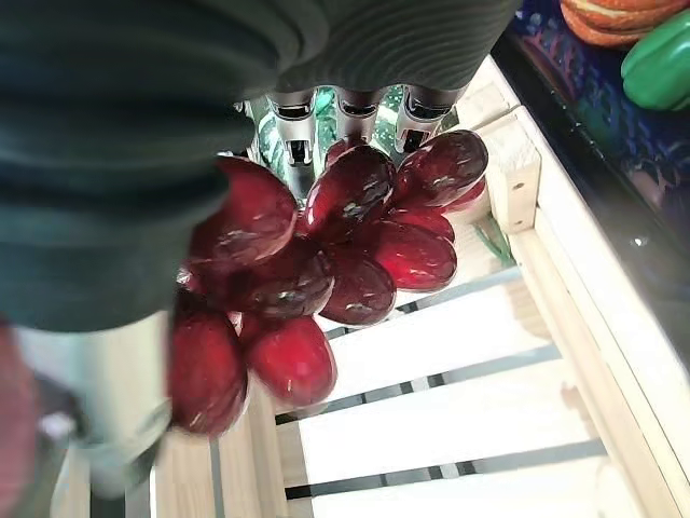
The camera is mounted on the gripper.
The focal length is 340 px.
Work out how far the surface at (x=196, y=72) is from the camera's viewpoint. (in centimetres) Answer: 4.8 cm.
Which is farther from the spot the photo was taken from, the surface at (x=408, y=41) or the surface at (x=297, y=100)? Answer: The surface at (x=297, y=100).
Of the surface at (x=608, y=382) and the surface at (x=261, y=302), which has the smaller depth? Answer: The surface at (x=261, y=302).
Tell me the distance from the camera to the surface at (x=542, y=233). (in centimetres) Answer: 26.1 cm.
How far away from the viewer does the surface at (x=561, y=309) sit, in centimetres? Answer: 28.3 cm.
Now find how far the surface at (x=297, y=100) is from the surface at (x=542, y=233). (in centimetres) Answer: 22.9 cm.
